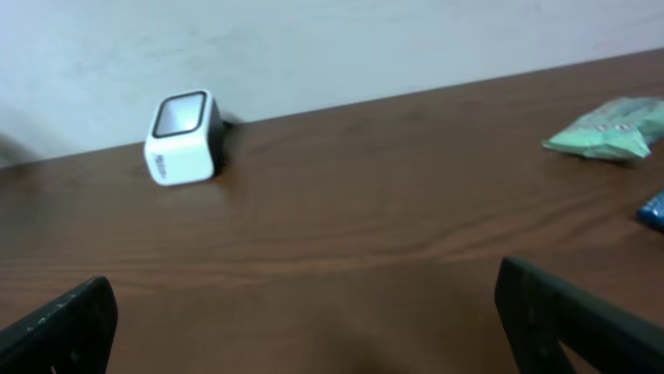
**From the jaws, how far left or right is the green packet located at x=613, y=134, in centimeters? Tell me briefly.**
28.6 cm to the right, more or less.

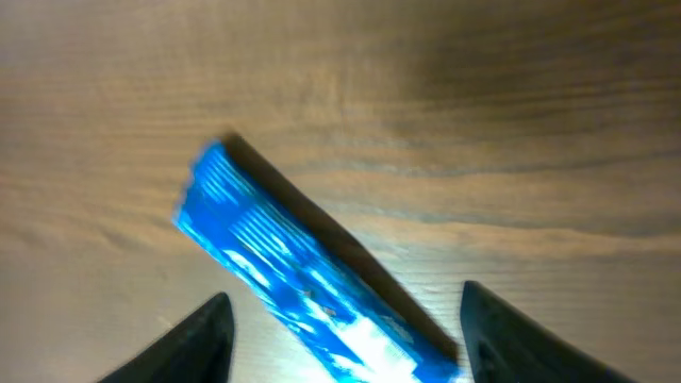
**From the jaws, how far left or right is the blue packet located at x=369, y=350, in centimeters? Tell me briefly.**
1.7 cm to the right, more or less.

